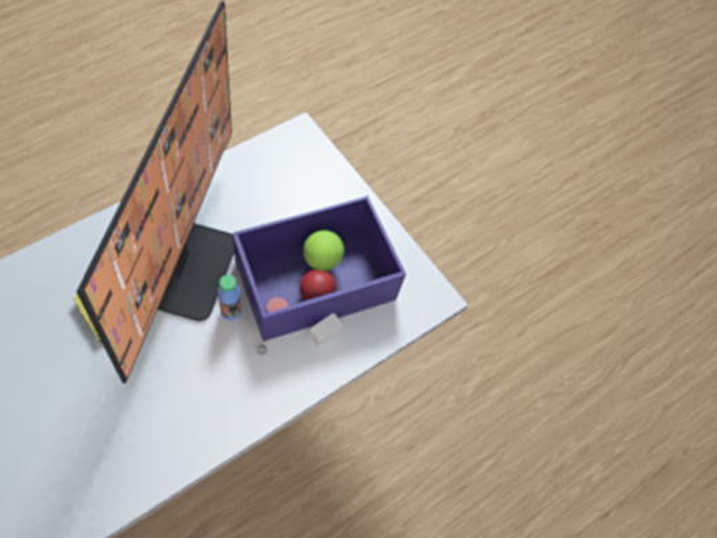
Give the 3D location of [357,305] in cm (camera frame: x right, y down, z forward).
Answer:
(-0.4, 7.4, 145.9)

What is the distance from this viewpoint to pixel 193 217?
55.42 inches

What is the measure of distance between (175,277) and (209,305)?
0.322 ft

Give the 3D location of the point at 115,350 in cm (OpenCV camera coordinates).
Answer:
(-40.0, 13.4, 114.1)

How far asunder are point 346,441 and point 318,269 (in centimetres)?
85.6

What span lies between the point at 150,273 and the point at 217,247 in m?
0.305

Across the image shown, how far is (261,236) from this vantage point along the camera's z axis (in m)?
1.460

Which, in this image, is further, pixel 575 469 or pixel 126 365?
pixel 575 469

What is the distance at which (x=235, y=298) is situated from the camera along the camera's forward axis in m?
1.372

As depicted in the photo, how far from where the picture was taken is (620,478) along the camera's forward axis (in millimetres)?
2205

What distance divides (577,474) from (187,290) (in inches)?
53.68

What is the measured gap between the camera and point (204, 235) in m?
1.526

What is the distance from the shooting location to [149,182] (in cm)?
108.1

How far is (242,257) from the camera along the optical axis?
1388mm

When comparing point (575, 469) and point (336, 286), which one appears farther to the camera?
point (575, 469)

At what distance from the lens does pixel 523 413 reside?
2.262 m

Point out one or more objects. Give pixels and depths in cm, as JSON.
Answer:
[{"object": "bottle", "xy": [228, 298], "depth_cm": 136.3}, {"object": "block", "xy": [325, 329], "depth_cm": 142.6}, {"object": "monitor", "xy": [167, 216], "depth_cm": 122.6}]

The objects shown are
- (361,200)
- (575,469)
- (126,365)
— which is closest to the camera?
(126,365)
